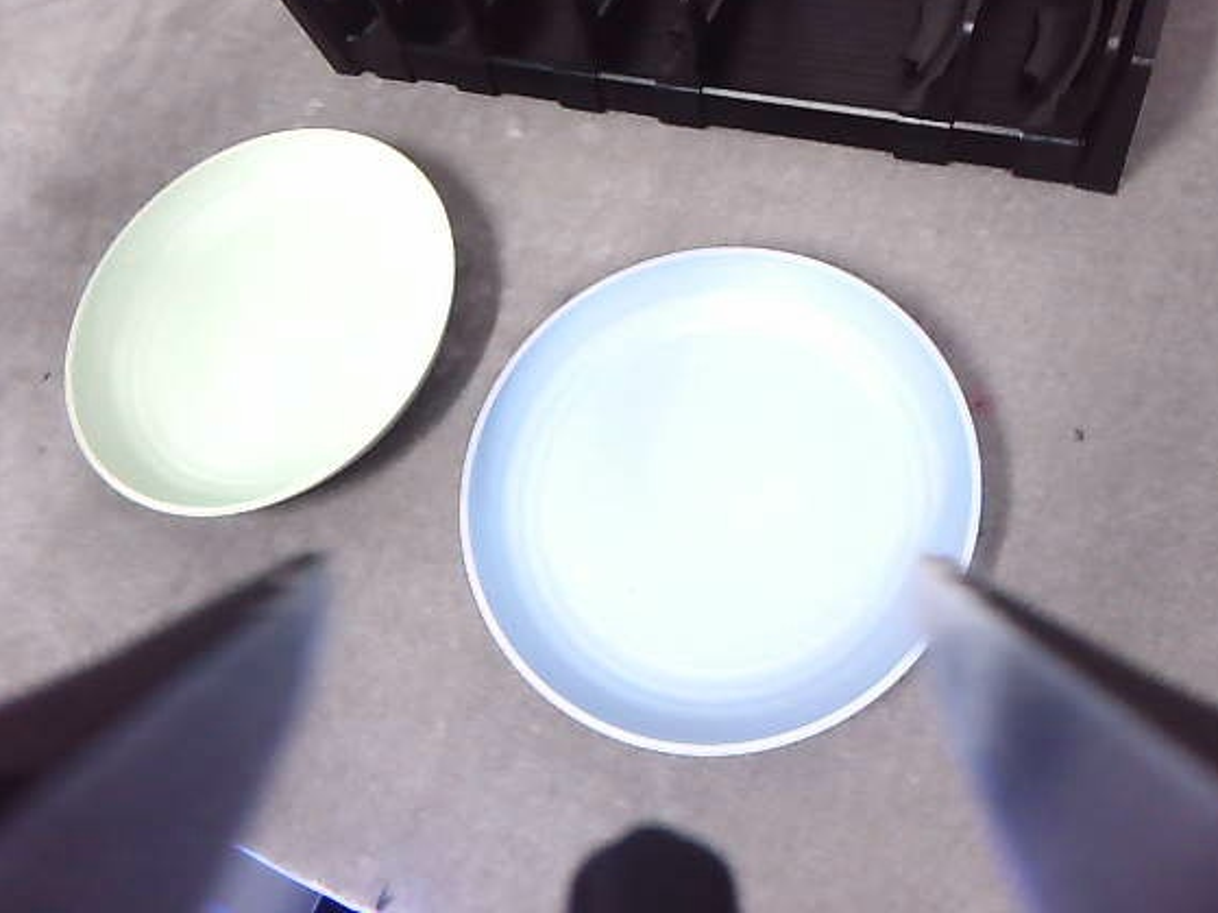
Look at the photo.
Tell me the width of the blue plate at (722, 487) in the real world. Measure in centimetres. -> 20.3
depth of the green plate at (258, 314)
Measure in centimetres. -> 49.2
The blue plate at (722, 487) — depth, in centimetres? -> 39.9
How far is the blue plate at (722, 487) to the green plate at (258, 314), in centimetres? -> 25.5
